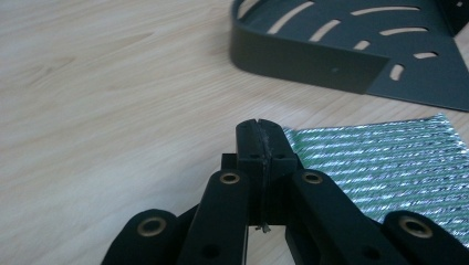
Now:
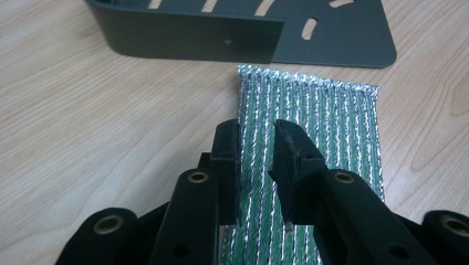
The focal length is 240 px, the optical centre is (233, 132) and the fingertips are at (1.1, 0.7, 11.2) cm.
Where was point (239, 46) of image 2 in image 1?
[342, 76]
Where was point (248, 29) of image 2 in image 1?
[355, 61]
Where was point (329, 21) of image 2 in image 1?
[414, 68]
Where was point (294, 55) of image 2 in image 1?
[385, 91]
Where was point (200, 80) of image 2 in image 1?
[304, 98]
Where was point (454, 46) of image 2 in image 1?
out of view
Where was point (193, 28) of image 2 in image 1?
[310, 54]
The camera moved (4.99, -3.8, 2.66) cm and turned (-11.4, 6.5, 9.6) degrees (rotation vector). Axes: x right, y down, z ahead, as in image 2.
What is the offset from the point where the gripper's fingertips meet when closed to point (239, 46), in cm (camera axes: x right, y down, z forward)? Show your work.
Match in image 1: (342, 76)
Lens distortion: small
Corrected for the turn = (342, 76) rotated by (11.4, -6.5, -9.6) degrees = (302, 10)
Disparity in x = 302 - 239 = 63 px
Pixels from centre = 302 - 233 = 69 px
Depth = (focal length * move right - pixels from centre * move ahead) / disparity = (240 * 4.99 - 69 * 2.66) / 63 = (1197.6 - 183.54) / 63 = 1014.06 / 63 = 16.1 cm
Right of the camera = (x - centre x) * depth / focal length = (239 - 233) * 16.1 / 240 = 0.4 cm
Down from the camera = (y - centre y) * depth / focal length = (46 - 132) * 16.1 / 240 = -5.8 cm
From the fingertips = (right, down, depth) - fingertips = (0.4, -5.8, 16.1) - (1.1, 0.7, 11.2) = (-0.7, -6.5, 4.9) cm
Between the fingers? no
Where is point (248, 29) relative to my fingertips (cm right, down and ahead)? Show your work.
Match in image 1: (355, 61)
Lens distortion: small
Corrected for the turn = (355, 61) rotated by (11.4, -6.5, -9.6) degrees = (314, -8)
Disparity in x = 314 - 248 = 66 px
Pixels from centre = 314 - 233 = 81 px
Depth = (focal length * move right - pixels from centre * move ahead) / disparity = (240 * 4.99 - 81 * 2.66) / 66 = (1197.6 - 215.46) / 66 = 982.14 / 66 = 14.9 cm
Right of the camera = (x - centre x) * depth / focal length = (248 - 233) * 14.9 / 240 = 0.9 cm
Down from the camera = (y - centre y) * depth / focal length = (29 - 132) * 14.9 / 240 = -6.4 cm
From the fingertips = (right, down, depth) - fingertips = (0.9, -6.4, 14.9) - (1.1, 0.7, 11.2) = (-0.2, -7.1, 3.7) cm
Between the fingers? no
